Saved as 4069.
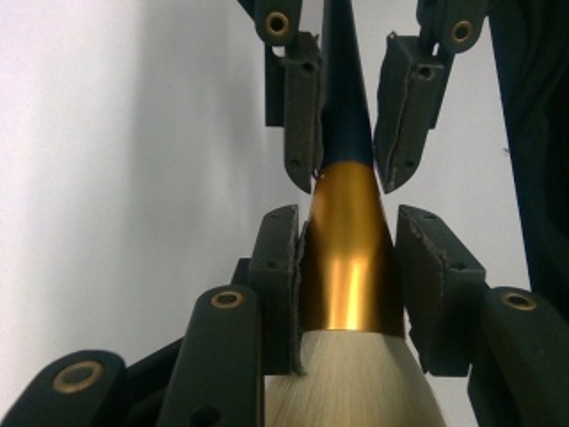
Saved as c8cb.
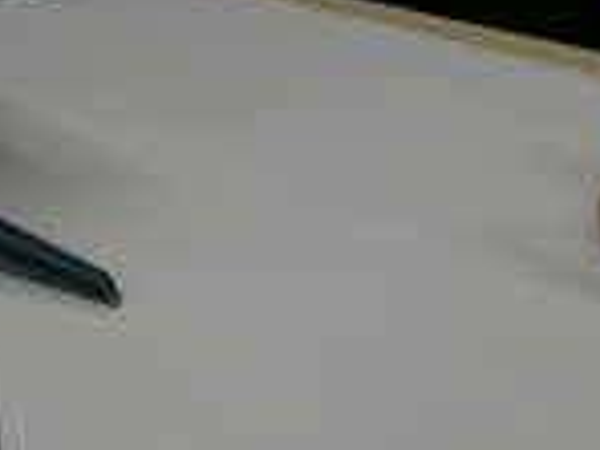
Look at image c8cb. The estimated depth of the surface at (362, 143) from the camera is forty-one centimetres.
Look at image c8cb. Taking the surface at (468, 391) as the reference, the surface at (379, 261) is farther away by seven centimetres.
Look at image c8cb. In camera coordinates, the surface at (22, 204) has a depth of thirty-seven centimetres.
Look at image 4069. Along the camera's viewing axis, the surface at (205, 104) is eighteen centimetres out.
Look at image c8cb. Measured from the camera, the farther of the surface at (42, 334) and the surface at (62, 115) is the surface at (62, 115).
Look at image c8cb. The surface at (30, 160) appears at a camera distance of forty-one centimetres.
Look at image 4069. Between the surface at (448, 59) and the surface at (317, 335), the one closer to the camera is the surface at (317, 335).
